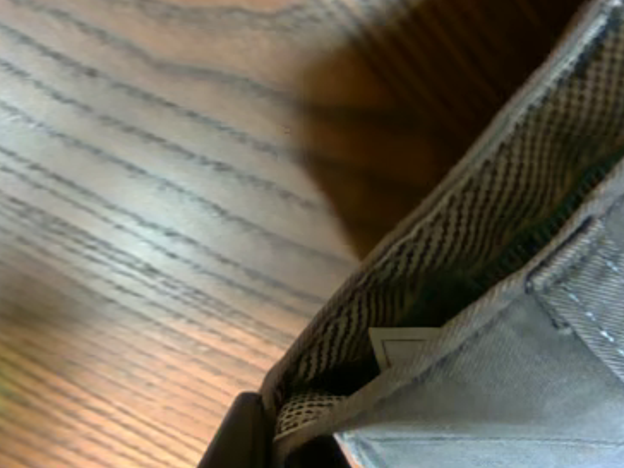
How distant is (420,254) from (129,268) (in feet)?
0.250

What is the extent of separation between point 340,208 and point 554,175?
49mm

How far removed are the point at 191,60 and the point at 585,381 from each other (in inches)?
3.81

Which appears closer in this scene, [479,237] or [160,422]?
[479,237]

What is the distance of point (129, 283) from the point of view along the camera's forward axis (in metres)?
0.144

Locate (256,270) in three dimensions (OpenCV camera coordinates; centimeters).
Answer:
(-1.5, 0.9, 14.6)

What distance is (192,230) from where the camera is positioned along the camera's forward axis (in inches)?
5.40

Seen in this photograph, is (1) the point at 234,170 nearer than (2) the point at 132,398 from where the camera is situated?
Yes

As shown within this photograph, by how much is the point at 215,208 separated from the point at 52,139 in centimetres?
4.0

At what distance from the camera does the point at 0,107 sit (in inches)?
4.54

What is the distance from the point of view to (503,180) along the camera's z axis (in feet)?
0.354

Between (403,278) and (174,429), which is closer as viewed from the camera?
(403,278)

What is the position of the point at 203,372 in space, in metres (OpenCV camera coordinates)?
(-0.032, 0.041, 0.164)

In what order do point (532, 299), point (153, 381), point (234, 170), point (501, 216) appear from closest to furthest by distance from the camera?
point (532, 299) < point (501, 216) < point (234, 170) < point (153, 381)

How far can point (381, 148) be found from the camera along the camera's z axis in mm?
130

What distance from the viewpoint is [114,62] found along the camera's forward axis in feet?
0.371

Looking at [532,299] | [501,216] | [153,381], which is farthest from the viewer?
[153,381]

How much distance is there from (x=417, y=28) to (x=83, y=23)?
0.223 ft

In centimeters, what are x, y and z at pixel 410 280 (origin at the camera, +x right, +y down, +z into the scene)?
(1.8, 0.9, 10.7)

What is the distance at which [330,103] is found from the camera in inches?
4.84

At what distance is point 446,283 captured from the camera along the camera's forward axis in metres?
0.111

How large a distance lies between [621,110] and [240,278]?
9.3cm

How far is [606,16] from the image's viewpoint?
0.341 ft
